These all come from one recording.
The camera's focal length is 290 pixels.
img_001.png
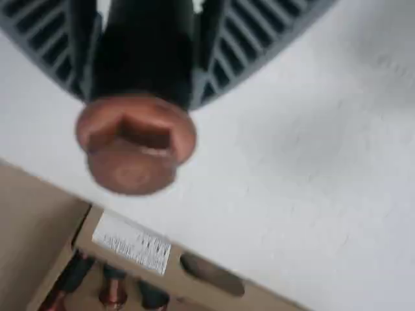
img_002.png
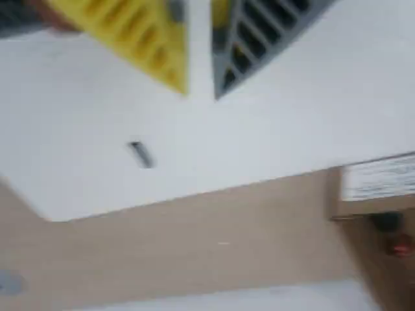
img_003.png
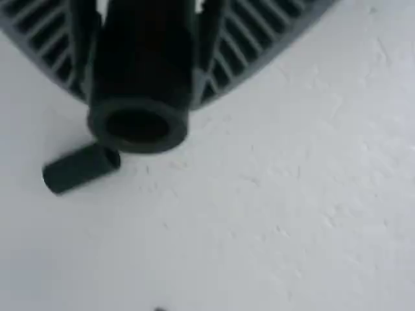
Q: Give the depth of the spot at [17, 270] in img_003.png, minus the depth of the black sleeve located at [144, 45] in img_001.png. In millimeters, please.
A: 137 mm
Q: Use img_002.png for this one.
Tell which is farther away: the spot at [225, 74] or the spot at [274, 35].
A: the spot at [225, 74]
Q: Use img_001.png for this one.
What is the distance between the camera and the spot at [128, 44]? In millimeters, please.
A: 107 mm
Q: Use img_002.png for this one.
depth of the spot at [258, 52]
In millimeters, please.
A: 99 mm
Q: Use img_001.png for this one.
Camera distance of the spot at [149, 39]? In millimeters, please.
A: 109 mm
